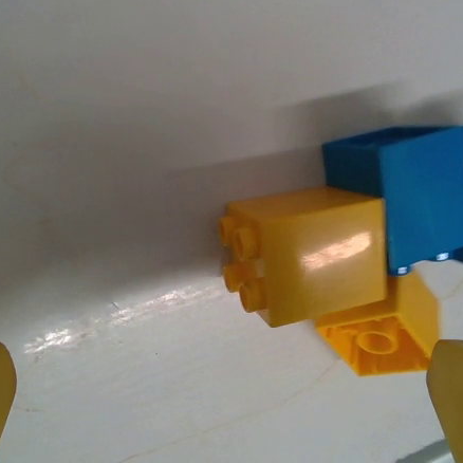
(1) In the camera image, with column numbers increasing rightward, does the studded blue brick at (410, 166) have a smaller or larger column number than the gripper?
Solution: Larger
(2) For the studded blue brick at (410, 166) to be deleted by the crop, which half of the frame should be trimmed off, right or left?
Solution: Right
